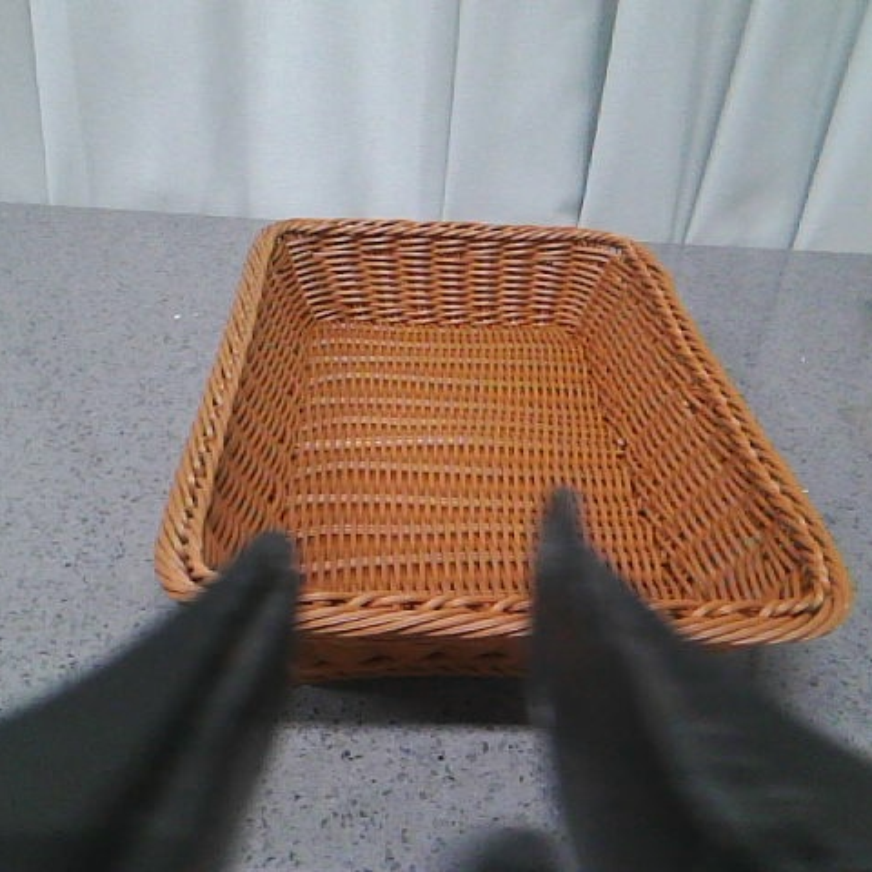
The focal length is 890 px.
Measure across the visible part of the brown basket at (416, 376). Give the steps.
Real size ≈ 24.2 cm
Edges: (186, 449), (772, 449)
Apparent size = 772 − 186 = 586 px
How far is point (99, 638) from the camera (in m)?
0.350
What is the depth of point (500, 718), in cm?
33.1
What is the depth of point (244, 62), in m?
0.668
